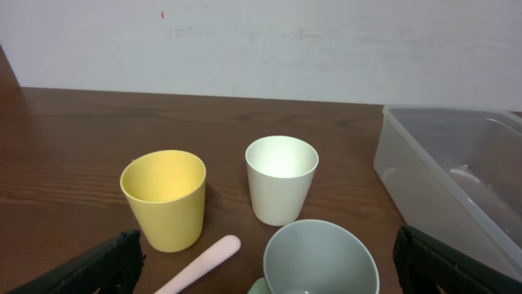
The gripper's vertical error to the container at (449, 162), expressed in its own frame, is 5 inches down.
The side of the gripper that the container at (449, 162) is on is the right.
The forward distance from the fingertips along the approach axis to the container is 11 inches.
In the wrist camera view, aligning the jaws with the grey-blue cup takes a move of 2 inches right and 4 inches down.
